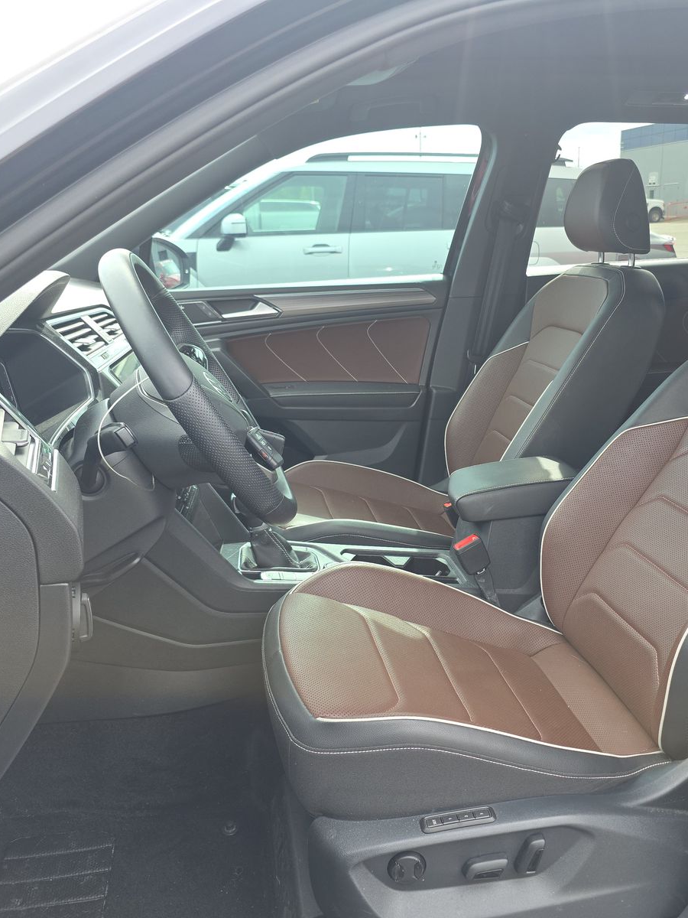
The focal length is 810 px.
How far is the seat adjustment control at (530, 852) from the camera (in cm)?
91.9
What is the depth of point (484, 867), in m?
0.90
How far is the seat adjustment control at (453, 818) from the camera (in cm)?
89.9
